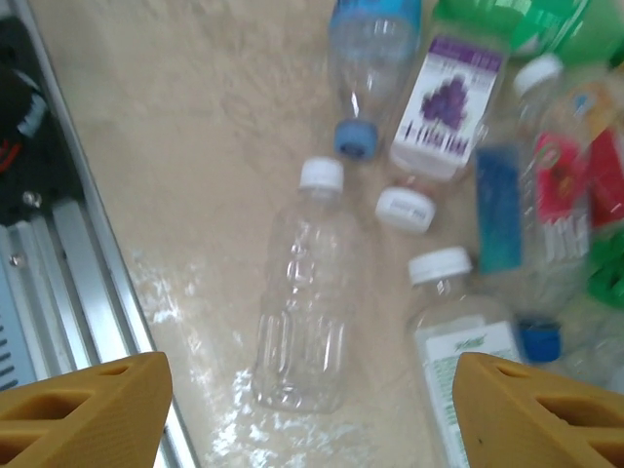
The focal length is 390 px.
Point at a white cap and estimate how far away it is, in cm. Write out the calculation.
Position in the image: (447, 262)
Endpoints: (409, 272), (469, 257)
Apparent size = √((469 − 409)² + (272 − 257)²) = 62 px
True size ≈ 4.0 cm
Depth = focal length × true size ÷ apparent size = 390 × 4.0 ÷ 62 = 25.2 cm
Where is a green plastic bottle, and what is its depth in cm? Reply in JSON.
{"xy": [581, 31], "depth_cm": 27.1}
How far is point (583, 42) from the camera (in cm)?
27.6
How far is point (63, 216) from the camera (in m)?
0.316
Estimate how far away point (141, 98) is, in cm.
33.7
